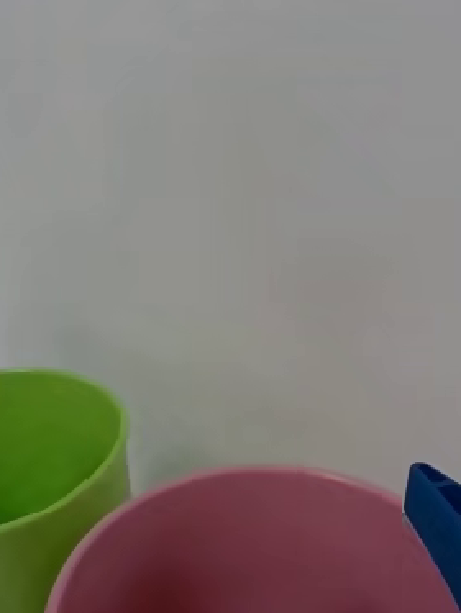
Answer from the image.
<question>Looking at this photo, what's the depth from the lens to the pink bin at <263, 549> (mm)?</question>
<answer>321mm.</answer>
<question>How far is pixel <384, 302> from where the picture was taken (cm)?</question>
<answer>39.3cm.</answer>
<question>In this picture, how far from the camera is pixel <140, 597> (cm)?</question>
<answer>29.8cm.</answer>
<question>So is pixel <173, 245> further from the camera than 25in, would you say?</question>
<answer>Nope.</answer>
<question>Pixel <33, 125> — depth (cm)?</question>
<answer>50.7cm.</answer>
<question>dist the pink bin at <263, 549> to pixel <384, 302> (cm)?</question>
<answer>16.0cm.</answer>
